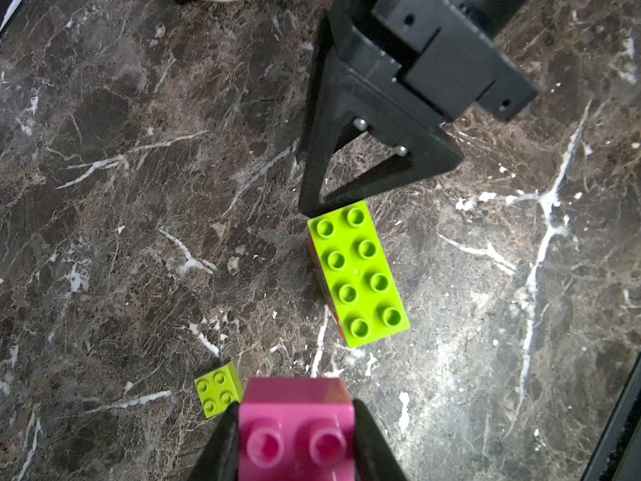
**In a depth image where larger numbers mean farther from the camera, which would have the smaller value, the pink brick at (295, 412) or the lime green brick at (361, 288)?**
The pink brick

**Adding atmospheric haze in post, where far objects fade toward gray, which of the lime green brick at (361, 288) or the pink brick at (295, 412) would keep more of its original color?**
The pink brick

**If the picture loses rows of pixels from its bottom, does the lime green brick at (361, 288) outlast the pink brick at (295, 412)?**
Yes

